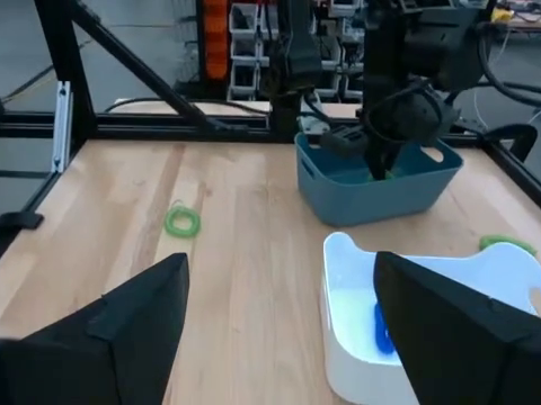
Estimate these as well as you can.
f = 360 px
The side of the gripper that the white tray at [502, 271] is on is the right.
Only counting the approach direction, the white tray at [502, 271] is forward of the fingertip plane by 0.22 metres.
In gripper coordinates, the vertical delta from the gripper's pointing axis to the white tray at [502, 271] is 0.13 metres down.
